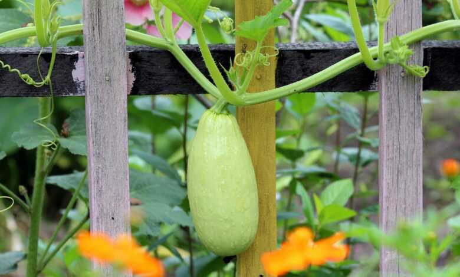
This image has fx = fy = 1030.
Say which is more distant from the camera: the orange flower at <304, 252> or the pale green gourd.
pale green gourd
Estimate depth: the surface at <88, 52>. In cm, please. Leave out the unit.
101.1
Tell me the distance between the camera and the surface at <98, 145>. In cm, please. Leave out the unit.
101.8
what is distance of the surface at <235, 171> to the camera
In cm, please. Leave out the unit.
100.4
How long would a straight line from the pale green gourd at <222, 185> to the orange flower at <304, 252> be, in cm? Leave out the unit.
24.5
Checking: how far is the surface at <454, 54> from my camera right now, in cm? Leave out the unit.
106.5
